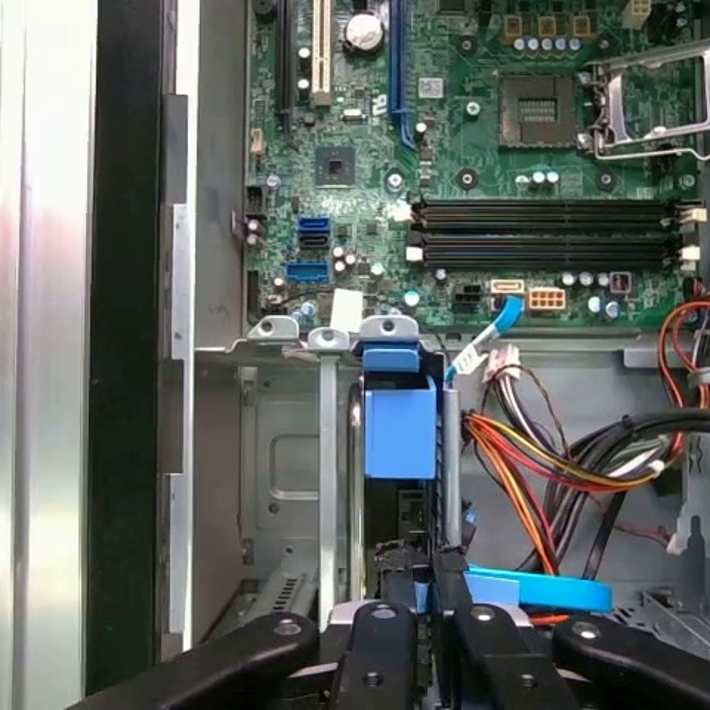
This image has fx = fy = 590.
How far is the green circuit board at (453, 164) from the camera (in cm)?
32.1
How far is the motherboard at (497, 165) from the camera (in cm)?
32.1
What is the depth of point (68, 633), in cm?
32.9
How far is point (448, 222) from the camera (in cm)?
31.2
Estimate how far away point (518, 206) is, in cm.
31.4
